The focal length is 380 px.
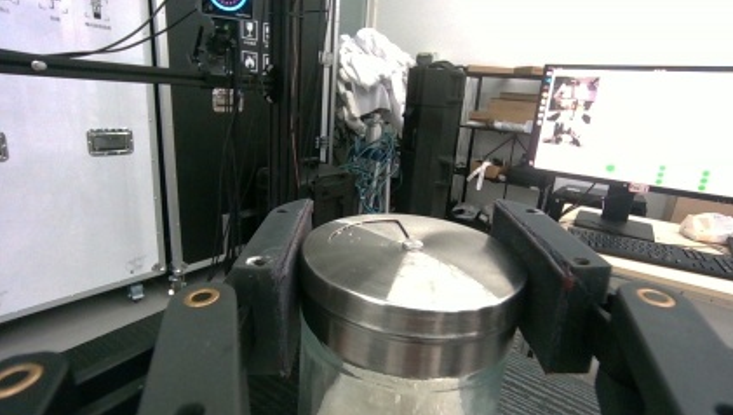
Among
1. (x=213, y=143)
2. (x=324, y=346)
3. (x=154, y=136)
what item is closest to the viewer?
(x=324, y=346)

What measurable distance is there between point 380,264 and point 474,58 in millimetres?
3122

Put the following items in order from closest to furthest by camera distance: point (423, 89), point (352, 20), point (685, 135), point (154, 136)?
point (685, 135) < point (154, 136) < point (423, 89) < point (352, 20)

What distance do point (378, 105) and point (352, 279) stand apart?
2.648 meters

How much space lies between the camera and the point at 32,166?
4.351 feet

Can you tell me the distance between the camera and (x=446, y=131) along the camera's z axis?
88.70 inches

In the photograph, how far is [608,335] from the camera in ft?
0.218

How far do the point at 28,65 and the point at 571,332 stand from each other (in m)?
1.000

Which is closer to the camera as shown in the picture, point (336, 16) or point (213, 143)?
point (213, 143)

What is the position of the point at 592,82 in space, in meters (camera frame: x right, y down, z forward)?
(0.705, -0.388, 1.167)

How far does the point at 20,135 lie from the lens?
1285 mm

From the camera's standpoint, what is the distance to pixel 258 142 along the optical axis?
190.2cm

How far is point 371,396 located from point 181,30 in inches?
73.40

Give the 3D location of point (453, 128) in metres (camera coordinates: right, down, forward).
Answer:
(0.532, -0.484, 2.308)

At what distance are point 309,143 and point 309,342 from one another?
2260 mm

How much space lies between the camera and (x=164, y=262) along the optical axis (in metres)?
1.780

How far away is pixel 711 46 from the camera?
81.74 inches

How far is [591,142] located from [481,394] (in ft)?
4.363

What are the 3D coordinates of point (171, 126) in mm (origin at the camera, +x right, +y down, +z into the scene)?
(-838, -348, 1618)

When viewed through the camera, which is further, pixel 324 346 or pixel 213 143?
pixel 213 143

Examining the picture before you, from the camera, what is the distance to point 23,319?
5.003 feet

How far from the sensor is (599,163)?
1183 mm

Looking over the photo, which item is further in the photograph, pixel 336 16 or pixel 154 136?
pixel 336 16
